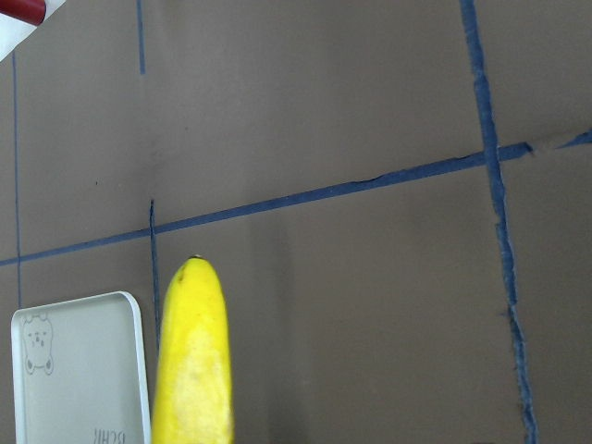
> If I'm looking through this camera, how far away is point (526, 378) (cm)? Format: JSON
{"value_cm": 29.0}
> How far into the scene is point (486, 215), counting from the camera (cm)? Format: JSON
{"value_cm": 30.8}
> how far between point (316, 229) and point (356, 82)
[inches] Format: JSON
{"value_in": 5.3}
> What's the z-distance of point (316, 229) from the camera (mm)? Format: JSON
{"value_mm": 394}
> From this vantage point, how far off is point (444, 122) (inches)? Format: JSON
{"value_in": 12.9}
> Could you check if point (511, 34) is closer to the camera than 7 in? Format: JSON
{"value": false}
